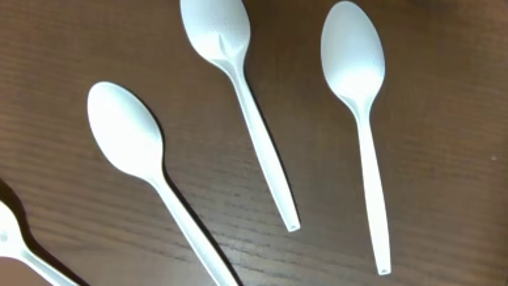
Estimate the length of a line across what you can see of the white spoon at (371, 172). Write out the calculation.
Real size ≈ 17.0 cm
Endpoints: (343, 1), (388, 273)
Apparent size = √((388 - 343)² + (273 - 1)²) = 276 px
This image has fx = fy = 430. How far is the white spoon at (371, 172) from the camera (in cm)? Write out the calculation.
Depth = focal length · real size / apparent size = 430 · 17.0 / 276 = 26.5 cm
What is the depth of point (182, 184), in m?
0.264
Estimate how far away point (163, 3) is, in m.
0.252
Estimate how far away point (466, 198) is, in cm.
27.0
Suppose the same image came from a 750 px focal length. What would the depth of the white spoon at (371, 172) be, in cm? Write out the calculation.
Depth = focal length · real size / apparent size = 750 · 17.0 / 276 = 46.2 cm
